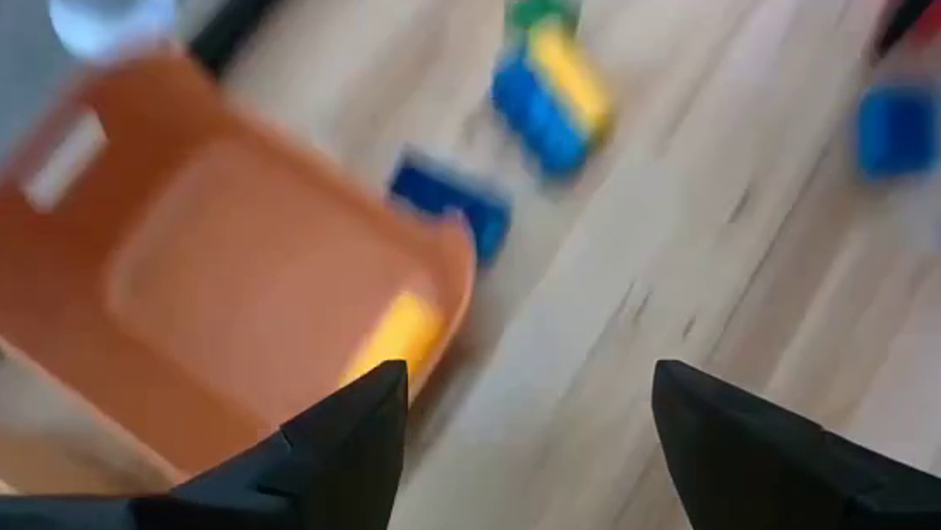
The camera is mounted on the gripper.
**Going sideways from the left border of the picture to the blue block near [900, 107], would the path cross the green block near [535, 11]'s horizontal position?**
yes

**Suppose the green block near [535, 11] is dragged straight away from the blue block near [900, 107]. Which way does it move in the camera's view, right or left?**
left

